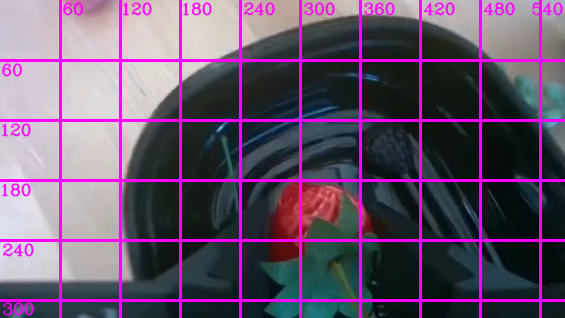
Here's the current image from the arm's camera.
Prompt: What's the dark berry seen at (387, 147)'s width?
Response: About 0.027 m across.

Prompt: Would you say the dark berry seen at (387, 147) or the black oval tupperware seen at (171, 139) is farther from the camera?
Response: Probably the dark berry.

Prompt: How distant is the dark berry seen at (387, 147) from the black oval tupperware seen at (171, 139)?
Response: Looks like 0.095 m.

